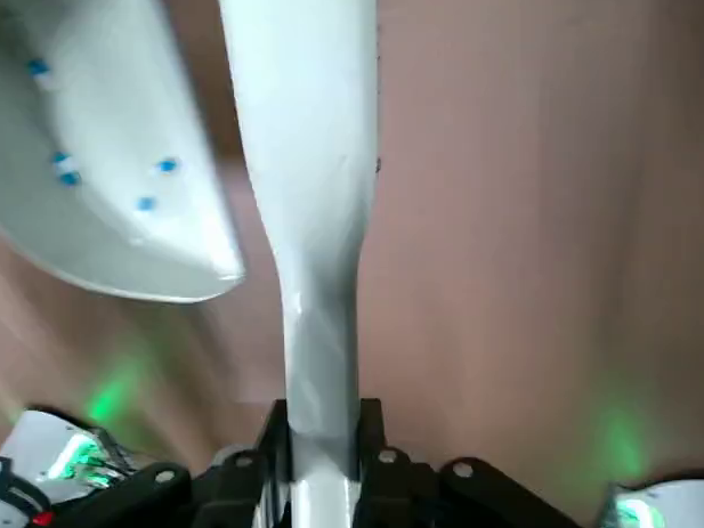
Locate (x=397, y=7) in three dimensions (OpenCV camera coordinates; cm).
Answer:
(3.1, -17.2, 29.3)

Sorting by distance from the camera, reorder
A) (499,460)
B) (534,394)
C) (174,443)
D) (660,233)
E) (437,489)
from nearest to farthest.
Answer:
(437,489), (660,233), (534,394), (499,460), (174,443)

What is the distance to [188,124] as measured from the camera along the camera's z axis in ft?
1.234

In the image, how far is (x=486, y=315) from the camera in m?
0.442

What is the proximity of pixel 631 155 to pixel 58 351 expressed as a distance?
78.5 cm

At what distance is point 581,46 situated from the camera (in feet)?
0.929

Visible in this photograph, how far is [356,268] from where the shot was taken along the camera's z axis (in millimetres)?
127

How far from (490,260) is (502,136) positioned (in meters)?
0.118

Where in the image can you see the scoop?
[114, 181]

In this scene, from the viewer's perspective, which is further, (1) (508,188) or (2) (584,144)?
(1) (508,188)

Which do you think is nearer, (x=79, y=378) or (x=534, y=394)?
(x=534, y=394)

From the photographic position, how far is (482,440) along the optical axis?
1.896 ft

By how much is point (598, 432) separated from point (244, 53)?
579 mm

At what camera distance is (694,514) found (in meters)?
0.506

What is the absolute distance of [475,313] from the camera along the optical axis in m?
0.444

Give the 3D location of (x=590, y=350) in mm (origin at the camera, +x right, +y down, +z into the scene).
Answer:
(240, 87, 441)

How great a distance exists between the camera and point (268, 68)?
0.340 feet

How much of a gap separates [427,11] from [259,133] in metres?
0.237
